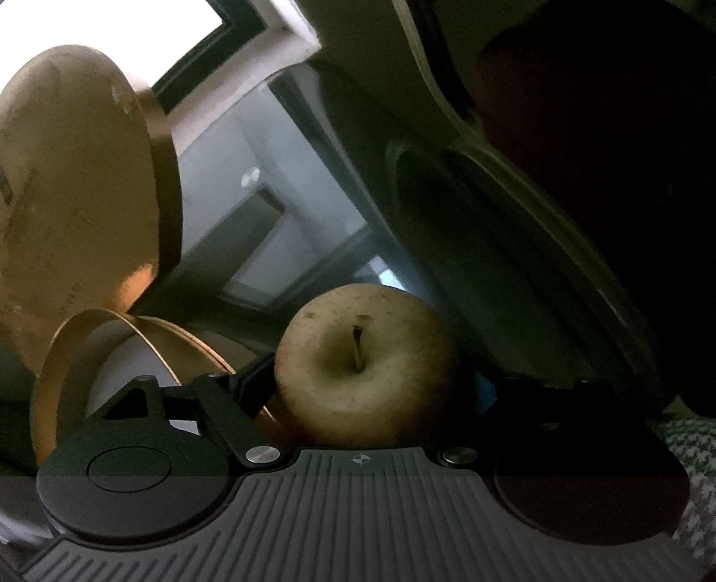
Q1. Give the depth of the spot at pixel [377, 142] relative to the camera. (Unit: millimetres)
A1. 249 mm

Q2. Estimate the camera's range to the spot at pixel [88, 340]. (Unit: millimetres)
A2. 211 mm

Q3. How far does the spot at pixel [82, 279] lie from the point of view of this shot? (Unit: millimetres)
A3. 190 mm

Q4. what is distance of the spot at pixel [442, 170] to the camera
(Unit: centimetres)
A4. 22.9 cm

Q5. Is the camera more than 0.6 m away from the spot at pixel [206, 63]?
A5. no

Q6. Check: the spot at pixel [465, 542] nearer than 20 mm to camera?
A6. no

